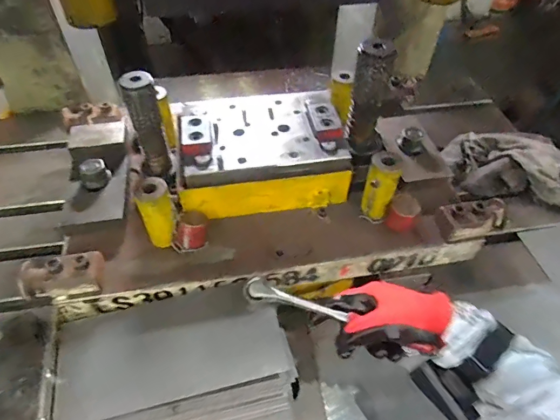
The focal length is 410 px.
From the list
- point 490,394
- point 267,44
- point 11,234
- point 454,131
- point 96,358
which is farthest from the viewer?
point 267,44

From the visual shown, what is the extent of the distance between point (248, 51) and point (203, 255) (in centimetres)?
145.6

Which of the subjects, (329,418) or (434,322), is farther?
(329,418)

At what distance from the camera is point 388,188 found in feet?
1.76

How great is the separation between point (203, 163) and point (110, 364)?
0.26m

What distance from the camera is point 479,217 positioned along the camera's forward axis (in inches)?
21.61

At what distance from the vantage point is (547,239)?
0.73 metres

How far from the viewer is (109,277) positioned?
536mm

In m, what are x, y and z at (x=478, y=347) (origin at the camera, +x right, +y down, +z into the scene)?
(0.189, 0.131, 0.387)

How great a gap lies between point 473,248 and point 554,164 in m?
0.35

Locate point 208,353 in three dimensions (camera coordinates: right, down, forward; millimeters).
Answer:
(-88, 176, 497)

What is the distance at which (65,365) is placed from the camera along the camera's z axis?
46.2 centimetres

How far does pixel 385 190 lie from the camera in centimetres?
53.5

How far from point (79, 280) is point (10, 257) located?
322mm

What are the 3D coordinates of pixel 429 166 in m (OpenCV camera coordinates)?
(0.232, -0.069, 0.633)

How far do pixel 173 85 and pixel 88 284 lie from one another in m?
1.16

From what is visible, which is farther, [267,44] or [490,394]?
[267,44]

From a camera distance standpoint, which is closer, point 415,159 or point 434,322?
point 434,322

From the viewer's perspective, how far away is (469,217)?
546mm

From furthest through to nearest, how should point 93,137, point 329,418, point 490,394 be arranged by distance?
point 93,137 → point 329,418 → point 490,394

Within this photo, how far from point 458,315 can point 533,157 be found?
520mm

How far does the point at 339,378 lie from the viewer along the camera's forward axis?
56.4cm

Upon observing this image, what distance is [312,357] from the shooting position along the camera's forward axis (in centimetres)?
57.6
